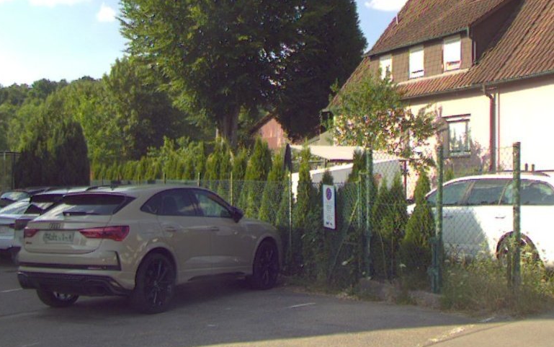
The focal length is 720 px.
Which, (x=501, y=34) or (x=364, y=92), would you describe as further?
(x=501, y=34)

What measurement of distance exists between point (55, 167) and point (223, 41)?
1890 cm

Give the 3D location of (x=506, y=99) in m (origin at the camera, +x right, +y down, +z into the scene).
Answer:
(6.77, -2.13, 22.46)

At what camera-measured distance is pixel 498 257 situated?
29.0ft

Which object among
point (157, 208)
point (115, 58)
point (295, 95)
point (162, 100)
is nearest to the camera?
point (157, 208)

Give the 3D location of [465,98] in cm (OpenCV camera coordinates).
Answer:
(599, -233, 2405)

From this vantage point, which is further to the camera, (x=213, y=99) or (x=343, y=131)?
(x=213, y=99)

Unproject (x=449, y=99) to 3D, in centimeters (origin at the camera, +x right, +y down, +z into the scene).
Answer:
(567, -239, 2469)

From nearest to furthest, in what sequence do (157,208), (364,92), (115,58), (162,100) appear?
(157,208)
(364,92)
(115,58)
(162,100)

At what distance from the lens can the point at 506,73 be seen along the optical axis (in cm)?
2212

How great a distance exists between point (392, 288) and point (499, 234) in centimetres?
218

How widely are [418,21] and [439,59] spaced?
165 inches

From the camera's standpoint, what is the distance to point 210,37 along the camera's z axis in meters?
39.3

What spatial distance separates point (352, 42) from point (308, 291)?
34739mm

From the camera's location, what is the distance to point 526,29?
2309 centimetres

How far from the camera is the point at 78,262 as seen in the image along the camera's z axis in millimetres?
7984

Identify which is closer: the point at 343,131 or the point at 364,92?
the point at 364,92

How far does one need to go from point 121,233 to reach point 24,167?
45.4 ft

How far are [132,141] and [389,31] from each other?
4110 centimetres

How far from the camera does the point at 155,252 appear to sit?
849 cm

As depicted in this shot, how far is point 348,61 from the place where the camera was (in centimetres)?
4351

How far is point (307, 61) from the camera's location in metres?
43.7

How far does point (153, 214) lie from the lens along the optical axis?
8672 mm
